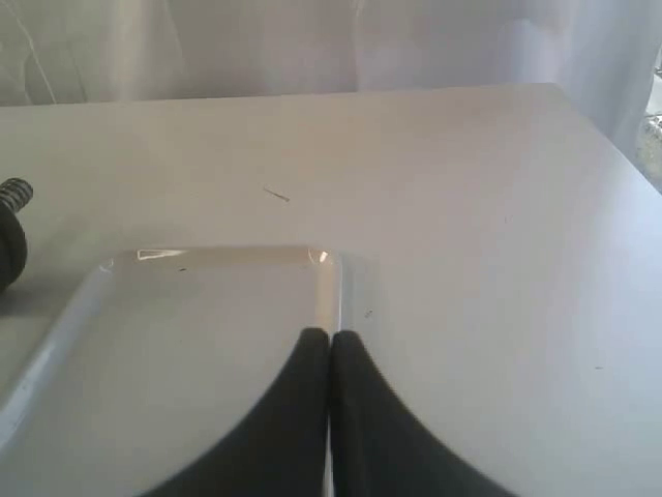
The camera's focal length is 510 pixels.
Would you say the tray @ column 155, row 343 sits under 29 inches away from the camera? Yes.
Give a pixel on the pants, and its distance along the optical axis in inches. Not in this picture.
